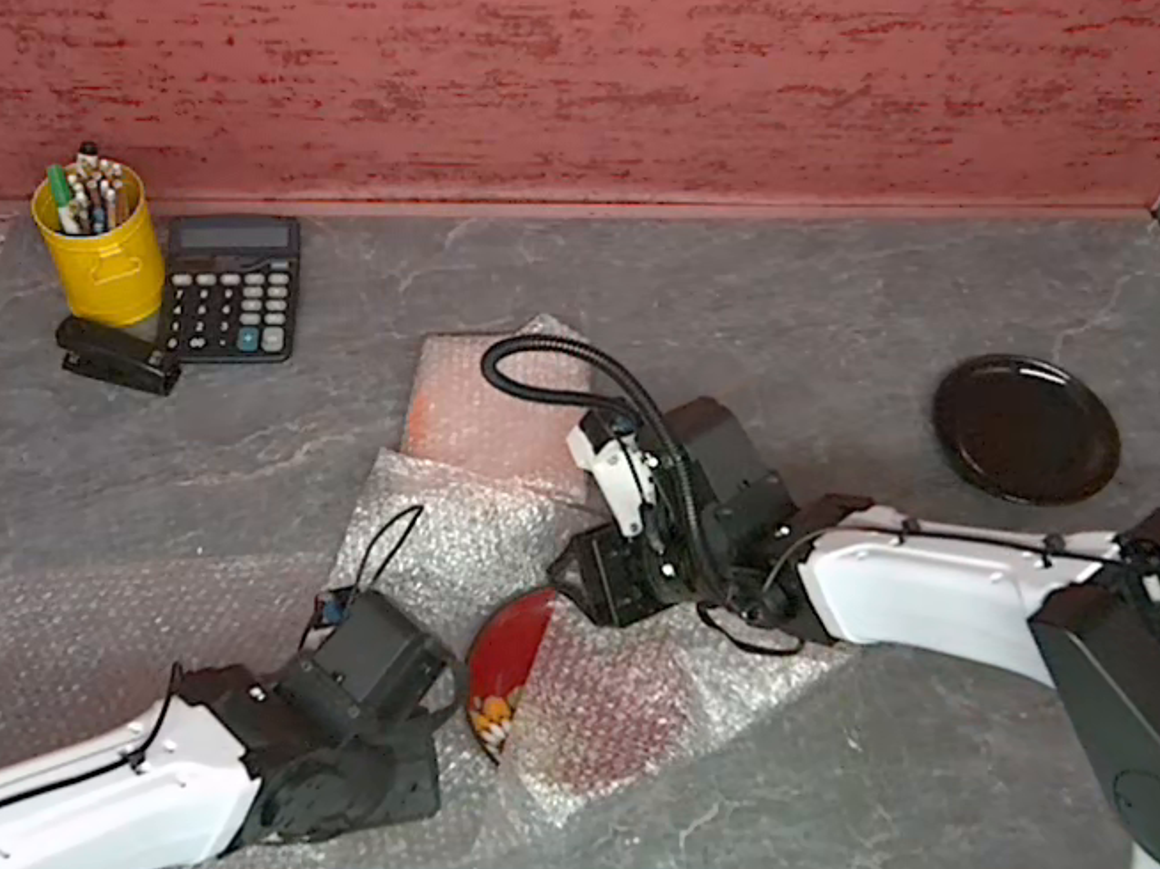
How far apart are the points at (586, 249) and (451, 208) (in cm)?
14.7
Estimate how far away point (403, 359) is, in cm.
112.4
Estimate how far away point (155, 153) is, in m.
1.224
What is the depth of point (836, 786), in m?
0.893
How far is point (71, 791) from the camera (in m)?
0.528
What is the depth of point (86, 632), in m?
0.950
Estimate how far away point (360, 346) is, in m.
1.134
